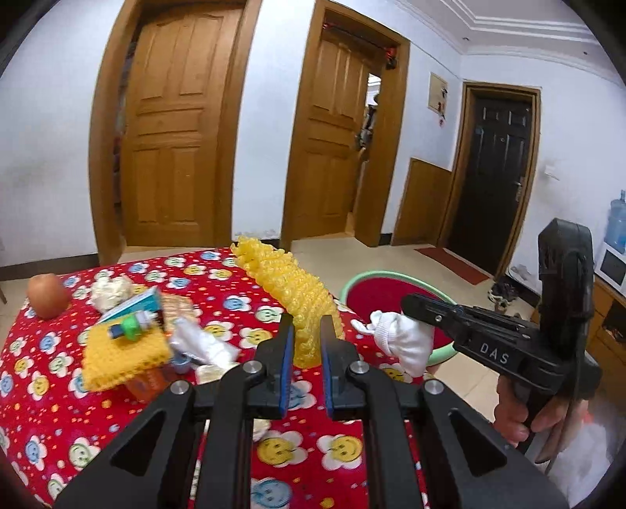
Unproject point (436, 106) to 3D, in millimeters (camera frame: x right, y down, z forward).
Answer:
(1260, -1519, 1789)

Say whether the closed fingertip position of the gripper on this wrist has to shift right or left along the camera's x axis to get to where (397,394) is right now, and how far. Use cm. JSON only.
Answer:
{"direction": "right", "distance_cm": 2.9}

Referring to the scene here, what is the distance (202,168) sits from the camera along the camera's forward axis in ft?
4.811

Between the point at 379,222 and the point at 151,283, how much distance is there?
206.7cm

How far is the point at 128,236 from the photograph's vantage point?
4.921 feet

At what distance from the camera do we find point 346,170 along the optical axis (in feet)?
7.099

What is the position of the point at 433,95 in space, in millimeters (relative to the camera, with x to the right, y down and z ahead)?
(1204, -1596, 1717)

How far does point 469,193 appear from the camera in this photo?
2187 mm

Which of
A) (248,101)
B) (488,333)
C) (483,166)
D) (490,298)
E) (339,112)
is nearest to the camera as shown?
(488,333)

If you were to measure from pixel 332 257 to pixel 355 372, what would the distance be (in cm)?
182.5

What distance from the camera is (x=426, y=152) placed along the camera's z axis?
198.8 cm

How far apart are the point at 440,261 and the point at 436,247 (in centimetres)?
43.6

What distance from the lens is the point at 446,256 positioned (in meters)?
2.314

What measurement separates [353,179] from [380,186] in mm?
343

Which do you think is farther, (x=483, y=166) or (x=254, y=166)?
(x=483, y=166)

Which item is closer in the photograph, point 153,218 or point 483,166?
point 153,218

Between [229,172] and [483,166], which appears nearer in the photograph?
[229,172]

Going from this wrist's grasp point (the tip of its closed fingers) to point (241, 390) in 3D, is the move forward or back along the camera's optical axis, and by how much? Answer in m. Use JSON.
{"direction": "back", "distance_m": 0.064}

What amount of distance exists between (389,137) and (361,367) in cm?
214.5

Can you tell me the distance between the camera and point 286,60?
115.6 centimetres

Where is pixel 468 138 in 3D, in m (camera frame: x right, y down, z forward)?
(1.757, -1.346, 1.995)

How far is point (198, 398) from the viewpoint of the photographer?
0.216 ft

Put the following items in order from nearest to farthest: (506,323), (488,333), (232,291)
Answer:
1. (488,333)
2. (506,323)
3. (232,291)

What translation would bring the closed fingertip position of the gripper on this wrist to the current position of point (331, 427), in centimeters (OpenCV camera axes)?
(1.9, 11.2, 4.2)

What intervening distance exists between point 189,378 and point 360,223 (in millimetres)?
2264

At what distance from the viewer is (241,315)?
29.9 centimetres

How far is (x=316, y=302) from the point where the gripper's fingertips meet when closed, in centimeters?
1.2
